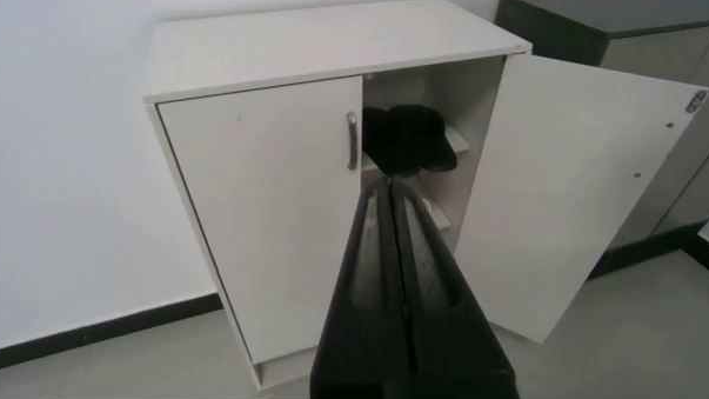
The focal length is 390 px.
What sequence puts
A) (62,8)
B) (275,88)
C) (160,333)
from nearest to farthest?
(275,88), (62,8), (160,333)

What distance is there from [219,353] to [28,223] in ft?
1.66

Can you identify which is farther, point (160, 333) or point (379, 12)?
point (160, 333)

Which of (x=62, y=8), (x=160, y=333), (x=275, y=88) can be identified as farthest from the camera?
(x=160, y=333)

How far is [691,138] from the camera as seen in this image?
2.764 ft

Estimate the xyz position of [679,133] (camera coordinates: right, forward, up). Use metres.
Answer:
(0.418, 0.491, 0.085)

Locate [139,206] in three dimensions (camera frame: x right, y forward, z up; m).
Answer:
(-0.444, 0.797, -0.015)

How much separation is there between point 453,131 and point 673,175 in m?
0.61

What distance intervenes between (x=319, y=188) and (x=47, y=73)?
46.7 cm

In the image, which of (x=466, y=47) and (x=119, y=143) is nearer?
(x=466, y=47)

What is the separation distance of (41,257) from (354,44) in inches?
30.70

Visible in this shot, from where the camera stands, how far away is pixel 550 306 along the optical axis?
776 mm

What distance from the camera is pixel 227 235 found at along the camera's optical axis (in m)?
0.55

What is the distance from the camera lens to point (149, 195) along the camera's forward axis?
789 millimetres

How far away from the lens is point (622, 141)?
533 millimetres

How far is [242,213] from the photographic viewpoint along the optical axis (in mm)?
533

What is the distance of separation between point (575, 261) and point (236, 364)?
0.80m

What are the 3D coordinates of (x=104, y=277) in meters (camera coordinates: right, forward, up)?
(-0.574, 0.882, -0.178)

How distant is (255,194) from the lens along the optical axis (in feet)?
1.71

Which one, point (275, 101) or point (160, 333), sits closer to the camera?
point (275, 101)

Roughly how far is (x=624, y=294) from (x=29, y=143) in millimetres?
1489

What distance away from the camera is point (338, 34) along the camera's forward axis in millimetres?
544

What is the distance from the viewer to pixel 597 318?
42.41 inches
